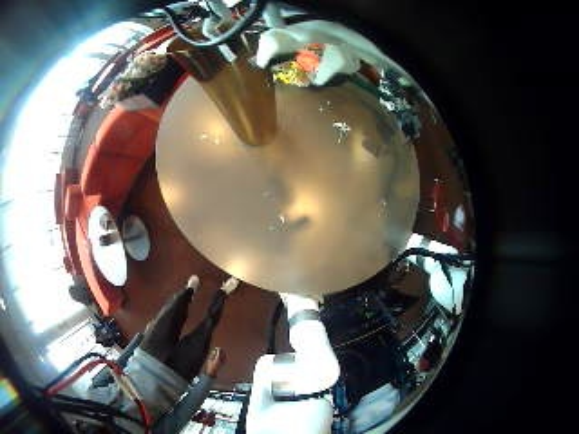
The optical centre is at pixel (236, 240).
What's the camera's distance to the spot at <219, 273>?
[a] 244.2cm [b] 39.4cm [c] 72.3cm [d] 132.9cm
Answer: d
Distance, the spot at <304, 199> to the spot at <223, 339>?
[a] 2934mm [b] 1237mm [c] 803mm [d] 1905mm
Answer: d
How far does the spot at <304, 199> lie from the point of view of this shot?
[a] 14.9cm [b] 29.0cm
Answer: b
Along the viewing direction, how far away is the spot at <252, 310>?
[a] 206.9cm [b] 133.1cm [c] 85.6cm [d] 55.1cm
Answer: b
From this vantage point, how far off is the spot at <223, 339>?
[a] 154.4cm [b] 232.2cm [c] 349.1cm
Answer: a
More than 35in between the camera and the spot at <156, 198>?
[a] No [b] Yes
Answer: b
